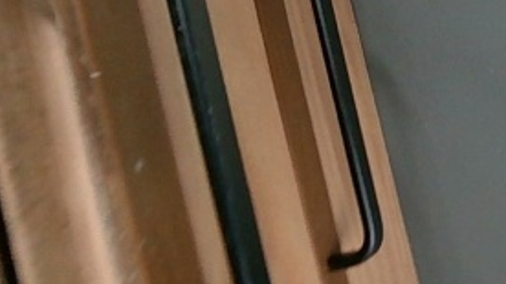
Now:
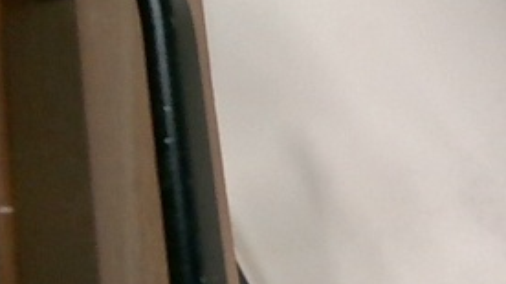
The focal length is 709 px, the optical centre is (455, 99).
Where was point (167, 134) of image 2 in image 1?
moved
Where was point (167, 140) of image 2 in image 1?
moved
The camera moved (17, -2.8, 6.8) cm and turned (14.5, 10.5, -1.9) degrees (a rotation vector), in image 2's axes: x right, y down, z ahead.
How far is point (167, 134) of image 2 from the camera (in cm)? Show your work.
Match in image 1: it moved, so can't triangulate
Estimated depth ≈ 13.1 cm
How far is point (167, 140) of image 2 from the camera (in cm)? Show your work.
Match in image 1: it moved, so can't triangulate
Estimated depth ≈ 13.1 cm
